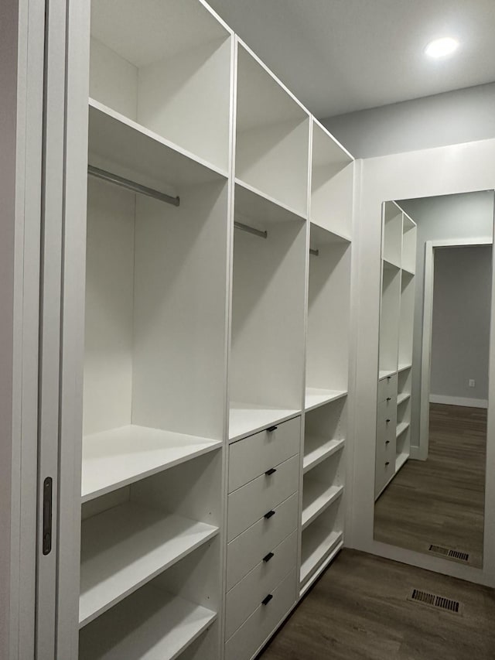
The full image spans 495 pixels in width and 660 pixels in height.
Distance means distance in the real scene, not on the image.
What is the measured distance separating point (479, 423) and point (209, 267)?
1775mm

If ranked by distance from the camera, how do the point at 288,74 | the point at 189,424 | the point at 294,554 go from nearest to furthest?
the point at 189,424, the point at 294,554, the point at 288,74

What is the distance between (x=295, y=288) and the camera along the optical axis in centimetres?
220

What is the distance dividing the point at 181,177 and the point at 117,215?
30cm

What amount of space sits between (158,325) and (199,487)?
0.59m

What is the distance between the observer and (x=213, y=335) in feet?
5.25

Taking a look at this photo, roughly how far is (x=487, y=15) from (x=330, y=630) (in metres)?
2.75

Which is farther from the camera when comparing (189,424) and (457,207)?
(457,207)

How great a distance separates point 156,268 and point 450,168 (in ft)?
5.87

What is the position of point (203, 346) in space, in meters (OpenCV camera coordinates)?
(-0.15, 0.06, 1.62)

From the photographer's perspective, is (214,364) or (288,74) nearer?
(214,364)

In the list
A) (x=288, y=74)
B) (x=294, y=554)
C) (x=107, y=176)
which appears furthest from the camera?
(x=288, y=74)

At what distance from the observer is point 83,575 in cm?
131

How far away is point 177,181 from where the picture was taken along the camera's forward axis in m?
1.62

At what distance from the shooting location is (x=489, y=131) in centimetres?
261

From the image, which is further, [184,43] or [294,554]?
[294,554]

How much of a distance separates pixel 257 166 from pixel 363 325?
1145 mm

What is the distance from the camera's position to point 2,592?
878mm

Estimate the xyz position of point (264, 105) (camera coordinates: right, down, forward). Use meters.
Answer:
(0.07, -0.97, 2.04)

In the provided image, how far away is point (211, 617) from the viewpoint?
1.58 meters

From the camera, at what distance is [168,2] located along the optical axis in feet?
4.54

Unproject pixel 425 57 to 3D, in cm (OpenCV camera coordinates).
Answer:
(90, -137, 238)

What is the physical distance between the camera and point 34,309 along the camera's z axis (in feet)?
2.90
